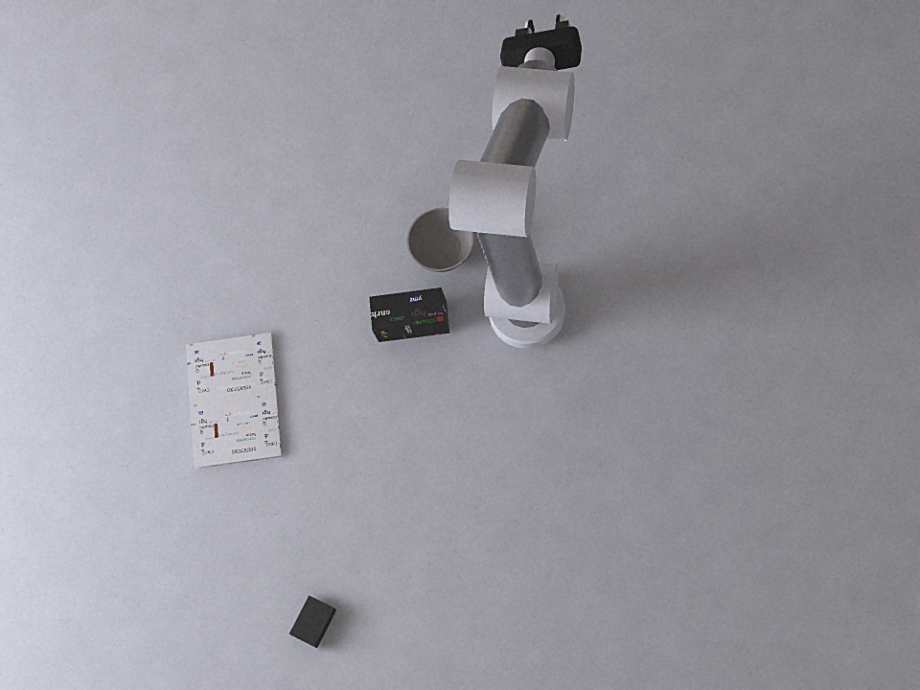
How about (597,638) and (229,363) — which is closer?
(597,638)

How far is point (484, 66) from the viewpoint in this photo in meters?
3.433

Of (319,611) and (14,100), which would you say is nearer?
(319,611)

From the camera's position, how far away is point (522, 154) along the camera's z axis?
8.995 feet

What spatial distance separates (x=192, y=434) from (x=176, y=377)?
115 millimetres

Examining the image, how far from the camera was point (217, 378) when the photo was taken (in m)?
3.308

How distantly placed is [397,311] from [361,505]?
33.9 centimetres

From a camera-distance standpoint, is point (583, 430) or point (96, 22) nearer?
point (583, 430)

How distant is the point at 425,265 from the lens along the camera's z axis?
10.836 feet

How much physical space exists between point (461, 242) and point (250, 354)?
0.423m

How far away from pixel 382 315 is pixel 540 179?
389 millimetres

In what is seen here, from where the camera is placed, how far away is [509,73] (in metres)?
2.827

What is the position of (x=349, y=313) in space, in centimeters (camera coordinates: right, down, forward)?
(-19.7, -5.5, 332.3)

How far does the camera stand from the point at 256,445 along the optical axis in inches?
128.46

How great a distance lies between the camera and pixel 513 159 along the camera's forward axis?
2.729 metres

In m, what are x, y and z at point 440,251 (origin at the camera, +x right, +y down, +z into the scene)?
(-0.035, -0.166, 3.333)

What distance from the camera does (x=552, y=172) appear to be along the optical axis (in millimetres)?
3356
